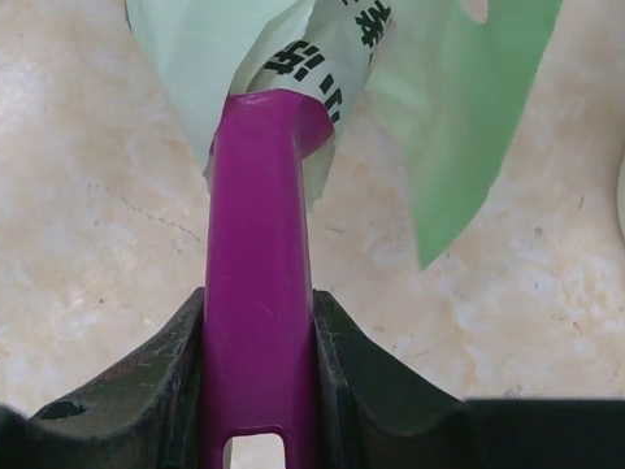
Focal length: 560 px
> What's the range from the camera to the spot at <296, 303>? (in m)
Roughly 0.12 m.
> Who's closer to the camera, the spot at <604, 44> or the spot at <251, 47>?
The spot at <251, 47>.
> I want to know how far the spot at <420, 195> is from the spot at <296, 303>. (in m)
Roughly 0.22 m.
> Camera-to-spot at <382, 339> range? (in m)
Roughly 0.32 m.
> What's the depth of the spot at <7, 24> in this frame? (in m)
Roughly 0.30 m.
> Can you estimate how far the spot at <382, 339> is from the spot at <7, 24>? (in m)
Roughly 0.27 m.
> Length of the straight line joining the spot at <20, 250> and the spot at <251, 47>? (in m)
Roughly 0.21 m.
